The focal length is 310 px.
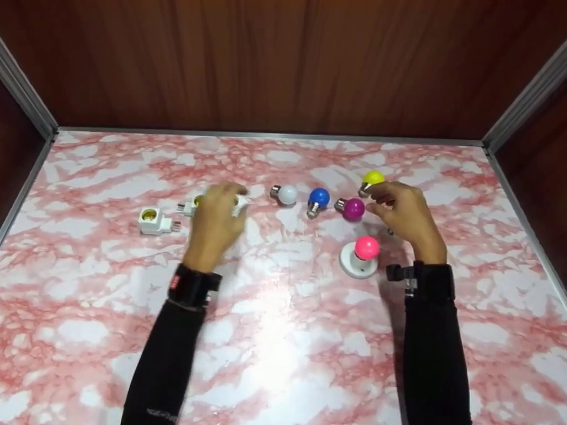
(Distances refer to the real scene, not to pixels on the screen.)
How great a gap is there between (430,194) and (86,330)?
77.1cm

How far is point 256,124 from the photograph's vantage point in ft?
2.73

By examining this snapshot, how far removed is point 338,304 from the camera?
0.59m

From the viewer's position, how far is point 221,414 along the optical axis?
1.554 ft

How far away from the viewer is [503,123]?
0.84 m

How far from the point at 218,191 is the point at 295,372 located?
325mm

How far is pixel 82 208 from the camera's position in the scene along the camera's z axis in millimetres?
643

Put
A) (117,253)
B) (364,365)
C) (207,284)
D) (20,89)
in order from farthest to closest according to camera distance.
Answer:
(20,89), (117,253), (364,365), (207,284)

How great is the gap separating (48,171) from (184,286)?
1.676 feet

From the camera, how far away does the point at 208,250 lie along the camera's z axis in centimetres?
45.8

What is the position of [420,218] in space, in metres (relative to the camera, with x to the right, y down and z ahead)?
(0.220, 0.010, 0.518)

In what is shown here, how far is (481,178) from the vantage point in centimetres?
80.1

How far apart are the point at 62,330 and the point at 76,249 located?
0.519 ft

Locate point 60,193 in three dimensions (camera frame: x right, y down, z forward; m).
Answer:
(-0.493, -0.041, 0.657)

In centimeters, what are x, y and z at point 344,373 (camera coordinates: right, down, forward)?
(10.1, 26.8, 52.4)

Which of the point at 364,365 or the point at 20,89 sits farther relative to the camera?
the point at 20,89

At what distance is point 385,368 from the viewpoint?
1.764 ft

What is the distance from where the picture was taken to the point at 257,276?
0.60 m

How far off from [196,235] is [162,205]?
0.791ft

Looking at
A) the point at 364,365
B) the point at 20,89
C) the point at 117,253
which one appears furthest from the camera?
the point at 20,89

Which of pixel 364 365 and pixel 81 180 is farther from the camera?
pixel 81 180

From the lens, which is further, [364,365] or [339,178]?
[339,178]

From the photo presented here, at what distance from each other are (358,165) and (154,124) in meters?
0.54
